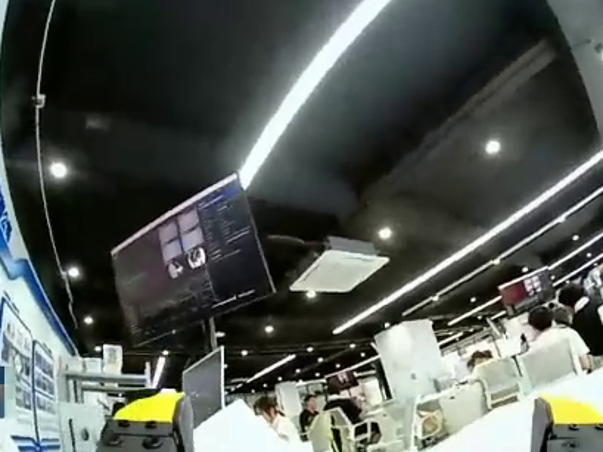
How much distance separates the camera from the point at <475, 385>? I need it in metres. Roughly is fine.
Answer:
2.9
Depth reading at the point at <167, 84>? I need it in metres. Roughly is fine.
Answer:
2.0
The point at <305, 28> nearer to the lens than the point at <531, 180>?
Answer:
Yes.
Can you tell how far the point at <255, 15> is from the camera? I need it in metres. Roughly is fine.
Answer:
1.7
farther from camera: the point at <416, 261> than the point at <372, 180>?
Answer:
Yes.
If you stretched a string from the point at <475, 385> straight to the point at <305, 28>, how long would it be? I need it in metres. Roughly is fine.
Answer:
4.0
